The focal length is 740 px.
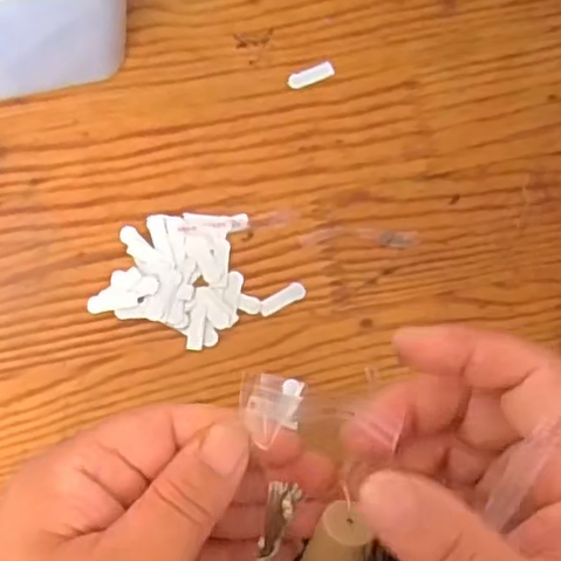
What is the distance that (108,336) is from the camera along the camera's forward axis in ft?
1.074

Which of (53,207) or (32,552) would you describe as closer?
(32,552)

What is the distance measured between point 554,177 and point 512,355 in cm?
17.4

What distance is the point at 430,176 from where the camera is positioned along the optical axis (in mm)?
356

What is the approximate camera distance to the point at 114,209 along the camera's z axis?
0.342 m

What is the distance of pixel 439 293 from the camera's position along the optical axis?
342 millimetres

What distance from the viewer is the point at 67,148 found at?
34.6 cm

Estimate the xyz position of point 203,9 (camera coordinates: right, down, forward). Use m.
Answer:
(-0.038, -0.131, 0.366)

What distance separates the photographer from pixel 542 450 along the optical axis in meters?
0.202

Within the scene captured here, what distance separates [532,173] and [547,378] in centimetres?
17.7

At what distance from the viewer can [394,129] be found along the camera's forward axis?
0.358 meters

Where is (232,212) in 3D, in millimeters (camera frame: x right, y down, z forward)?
(-22, -31, 343)

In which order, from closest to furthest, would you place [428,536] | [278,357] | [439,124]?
[428,536] → [278,357] → [439,124]

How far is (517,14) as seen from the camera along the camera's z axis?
1.246ft

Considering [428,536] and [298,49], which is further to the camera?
[298,49]

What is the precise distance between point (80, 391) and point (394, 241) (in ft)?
0.515

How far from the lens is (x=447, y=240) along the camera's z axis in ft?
1.143

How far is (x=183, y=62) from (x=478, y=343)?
215 millimetres

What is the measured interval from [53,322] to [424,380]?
0.176m

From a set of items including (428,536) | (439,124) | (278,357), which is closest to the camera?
(428,536)

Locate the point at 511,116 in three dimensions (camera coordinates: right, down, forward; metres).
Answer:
(0.109, -0.078, 0.367)

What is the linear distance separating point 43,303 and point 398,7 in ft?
0.730

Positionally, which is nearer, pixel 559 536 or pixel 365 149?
pixel 559 536
